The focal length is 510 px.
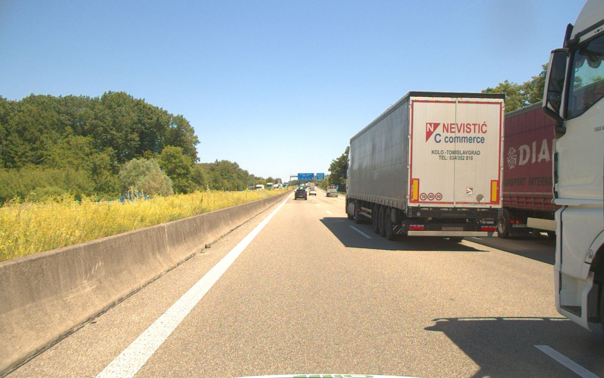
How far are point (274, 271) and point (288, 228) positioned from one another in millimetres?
11353

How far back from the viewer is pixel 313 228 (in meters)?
21.7

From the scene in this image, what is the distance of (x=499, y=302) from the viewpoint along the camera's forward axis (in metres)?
7.38

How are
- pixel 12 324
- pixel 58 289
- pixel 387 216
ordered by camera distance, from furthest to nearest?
pixel 387 216 → pixel 58 289 → pixel 12 324

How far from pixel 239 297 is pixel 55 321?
9.60 ft

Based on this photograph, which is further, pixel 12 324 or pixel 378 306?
pixel 378 306

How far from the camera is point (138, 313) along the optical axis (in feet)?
21.5

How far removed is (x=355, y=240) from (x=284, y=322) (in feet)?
35.9

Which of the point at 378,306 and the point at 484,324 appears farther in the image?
the point at 378,306

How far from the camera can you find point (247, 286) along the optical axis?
338 inches

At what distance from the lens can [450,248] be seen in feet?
48.1

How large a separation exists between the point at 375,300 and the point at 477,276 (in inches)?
122

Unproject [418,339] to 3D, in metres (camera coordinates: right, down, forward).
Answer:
(1.21, 1.59, 5.50)

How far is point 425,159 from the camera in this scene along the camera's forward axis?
12.1 meters

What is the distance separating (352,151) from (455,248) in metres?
12.2

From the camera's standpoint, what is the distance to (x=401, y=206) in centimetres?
1388

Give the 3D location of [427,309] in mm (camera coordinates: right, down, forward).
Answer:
(1648, 1604, 6954)

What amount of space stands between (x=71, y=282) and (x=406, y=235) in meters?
10.4

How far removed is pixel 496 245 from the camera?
15462mm

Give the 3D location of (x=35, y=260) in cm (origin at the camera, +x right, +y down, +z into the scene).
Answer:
(-286, 75, 535)

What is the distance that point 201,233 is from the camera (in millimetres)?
13890

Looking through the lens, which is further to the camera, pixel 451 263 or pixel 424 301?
pixel 451 263

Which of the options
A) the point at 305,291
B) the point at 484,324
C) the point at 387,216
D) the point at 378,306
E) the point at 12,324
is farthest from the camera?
the point at 387,216
